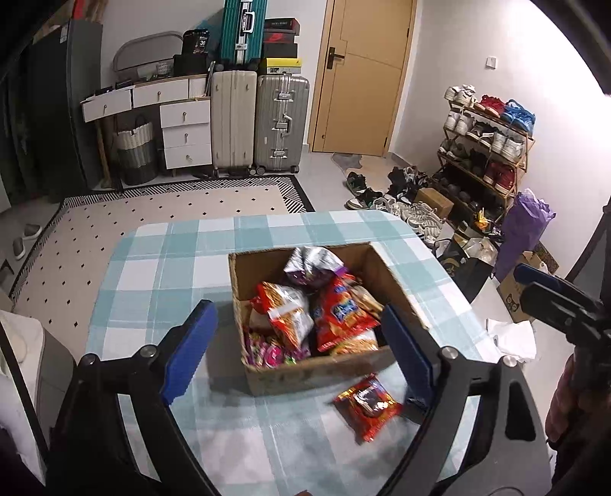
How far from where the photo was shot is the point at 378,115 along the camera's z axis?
82.47 inches

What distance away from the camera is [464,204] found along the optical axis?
1.302 m

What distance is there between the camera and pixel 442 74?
144.8cm

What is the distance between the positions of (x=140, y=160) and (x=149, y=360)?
5.874ft

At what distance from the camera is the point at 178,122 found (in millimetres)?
1265

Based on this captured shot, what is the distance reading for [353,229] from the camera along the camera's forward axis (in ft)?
1.726

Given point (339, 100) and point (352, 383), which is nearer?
point (352, 383)

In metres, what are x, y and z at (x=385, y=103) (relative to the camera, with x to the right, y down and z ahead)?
(0.879, -1.393, 2.015)

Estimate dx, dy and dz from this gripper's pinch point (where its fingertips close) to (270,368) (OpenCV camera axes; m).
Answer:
(-0.024, 0.074, 0.045)

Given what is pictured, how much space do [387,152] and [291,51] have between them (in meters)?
1.604

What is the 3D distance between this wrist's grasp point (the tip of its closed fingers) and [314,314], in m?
0.155

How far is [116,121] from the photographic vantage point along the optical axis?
1.296 m

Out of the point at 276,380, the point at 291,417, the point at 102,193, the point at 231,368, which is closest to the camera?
the point at 276,380

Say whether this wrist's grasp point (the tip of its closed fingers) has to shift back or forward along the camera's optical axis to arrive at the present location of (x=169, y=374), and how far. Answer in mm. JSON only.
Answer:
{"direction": "back", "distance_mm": 70}

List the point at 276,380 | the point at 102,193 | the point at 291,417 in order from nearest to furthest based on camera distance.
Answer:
the point at 276,380
the point at 291,417
the point at 102,193

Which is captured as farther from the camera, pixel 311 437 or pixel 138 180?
pixel 138 180

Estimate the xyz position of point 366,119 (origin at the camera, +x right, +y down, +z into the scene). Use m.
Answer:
(0.678, -1.213, 2.104)

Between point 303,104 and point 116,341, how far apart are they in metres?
1.603

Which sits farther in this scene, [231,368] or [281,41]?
[281,41]

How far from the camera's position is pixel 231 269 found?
26.2cm

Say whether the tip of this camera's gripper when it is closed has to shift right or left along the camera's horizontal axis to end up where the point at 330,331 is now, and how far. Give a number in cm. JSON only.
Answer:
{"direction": "right", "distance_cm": 3.5}

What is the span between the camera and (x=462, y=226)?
1.219m

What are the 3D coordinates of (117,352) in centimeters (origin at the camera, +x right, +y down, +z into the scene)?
(-26.5, 16.6, 23.5)

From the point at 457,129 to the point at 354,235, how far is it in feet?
4.545

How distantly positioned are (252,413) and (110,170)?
203.8 centimetres

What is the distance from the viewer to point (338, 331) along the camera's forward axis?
247 mm

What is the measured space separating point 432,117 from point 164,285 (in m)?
2.365
